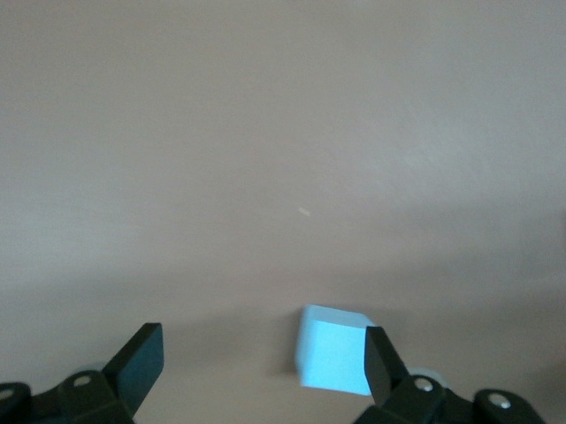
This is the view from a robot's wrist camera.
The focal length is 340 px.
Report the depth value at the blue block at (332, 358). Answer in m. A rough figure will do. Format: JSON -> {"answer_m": 0.29}
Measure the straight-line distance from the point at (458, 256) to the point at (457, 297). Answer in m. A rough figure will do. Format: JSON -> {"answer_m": 0.04}
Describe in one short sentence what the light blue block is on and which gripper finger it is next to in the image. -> The light blue block is on a plain greyish surface, next to the right gripper finger.
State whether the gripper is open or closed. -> Open
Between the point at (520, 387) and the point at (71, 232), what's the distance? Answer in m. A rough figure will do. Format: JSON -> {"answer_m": 0.49}
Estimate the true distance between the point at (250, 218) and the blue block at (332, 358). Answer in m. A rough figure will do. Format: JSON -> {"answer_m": 0.15}
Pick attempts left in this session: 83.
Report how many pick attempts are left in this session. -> 83 pick attempts
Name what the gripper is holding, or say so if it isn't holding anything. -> It isn't holding anything.
